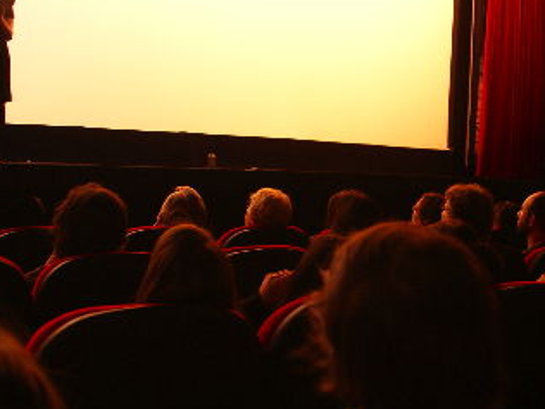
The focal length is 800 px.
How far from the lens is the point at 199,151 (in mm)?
7789

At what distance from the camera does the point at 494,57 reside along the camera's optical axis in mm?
8956

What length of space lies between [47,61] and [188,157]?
149 cm

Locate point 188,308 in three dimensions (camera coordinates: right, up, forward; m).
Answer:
(-0.17, -0.22, 1.69)

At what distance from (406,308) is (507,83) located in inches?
336

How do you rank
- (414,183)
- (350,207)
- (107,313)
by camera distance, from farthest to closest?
(414,183)
(350,207)
(107,313)

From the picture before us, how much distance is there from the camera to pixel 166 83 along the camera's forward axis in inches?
304

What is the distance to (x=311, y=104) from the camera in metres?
8.44

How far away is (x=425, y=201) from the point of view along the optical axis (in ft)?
14.4

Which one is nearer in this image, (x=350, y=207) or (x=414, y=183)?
(x=350, y=207)

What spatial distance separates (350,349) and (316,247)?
1396 mm

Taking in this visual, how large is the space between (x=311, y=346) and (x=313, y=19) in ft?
22.3

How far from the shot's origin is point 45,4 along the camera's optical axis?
7157mm

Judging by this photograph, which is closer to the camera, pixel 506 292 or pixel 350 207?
pixel 506 292

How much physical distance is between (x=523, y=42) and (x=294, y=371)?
800 cm

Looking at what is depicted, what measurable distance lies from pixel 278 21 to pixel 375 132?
1.59 m

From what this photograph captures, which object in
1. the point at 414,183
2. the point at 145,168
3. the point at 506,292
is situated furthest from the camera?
the point at 414,183

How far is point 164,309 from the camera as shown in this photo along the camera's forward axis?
166cm

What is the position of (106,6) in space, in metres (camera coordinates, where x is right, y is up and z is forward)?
(-1.46, 1.75, 7.37)

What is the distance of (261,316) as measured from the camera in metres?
2.73

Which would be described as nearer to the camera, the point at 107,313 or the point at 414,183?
the point at 107,313

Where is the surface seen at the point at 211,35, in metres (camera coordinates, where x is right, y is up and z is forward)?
(-0.58, 1.62, 7.91)

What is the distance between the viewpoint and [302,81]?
8.38 metres
